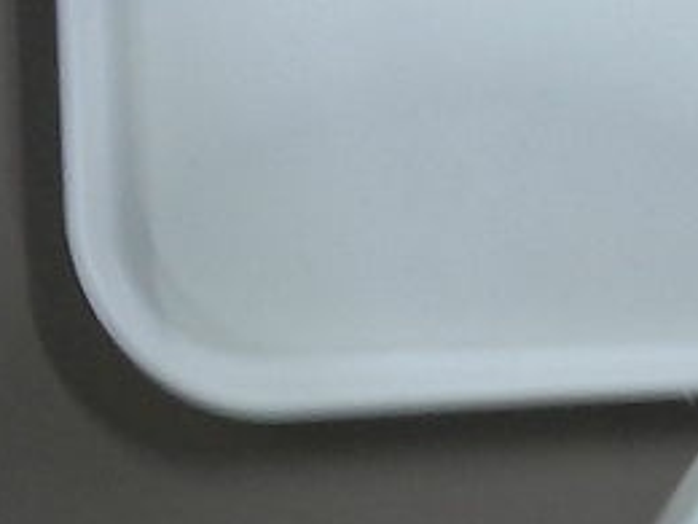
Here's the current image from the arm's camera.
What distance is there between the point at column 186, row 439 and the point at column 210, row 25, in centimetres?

Around 7.8 cm.

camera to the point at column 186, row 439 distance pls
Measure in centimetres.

Around 23.1 cm.

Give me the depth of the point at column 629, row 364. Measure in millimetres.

Around 256 mm.

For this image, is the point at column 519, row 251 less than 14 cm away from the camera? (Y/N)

N.

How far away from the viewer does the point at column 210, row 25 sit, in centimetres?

Around 24.1 cm.

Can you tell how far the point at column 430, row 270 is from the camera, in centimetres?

Around 24.8 cm.

